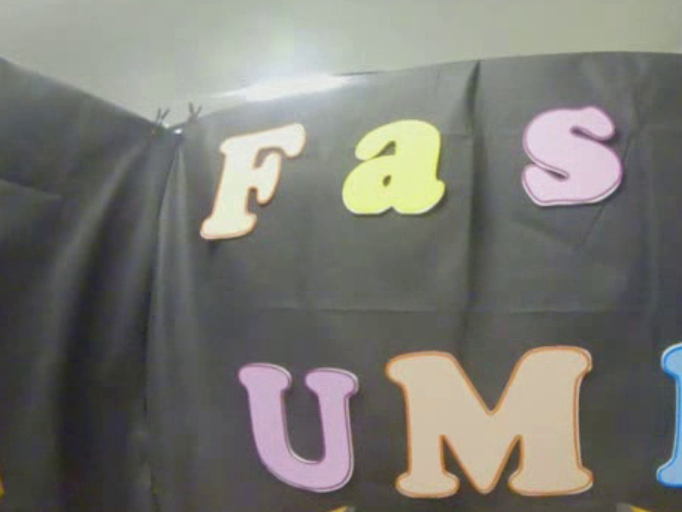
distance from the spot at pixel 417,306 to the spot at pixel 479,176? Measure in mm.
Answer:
Approximately 292 mm.
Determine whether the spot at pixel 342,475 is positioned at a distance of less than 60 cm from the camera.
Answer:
No.
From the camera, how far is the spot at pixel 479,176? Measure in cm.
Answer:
I'd estimate 84.1 cm.
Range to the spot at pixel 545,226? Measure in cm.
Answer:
Roughly 76.9 cm from the viewpoint.
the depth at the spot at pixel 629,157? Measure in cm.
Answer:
72.7 cm or so.
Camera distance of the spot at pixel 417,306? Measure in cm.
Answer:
Looks like 83.8 cm.
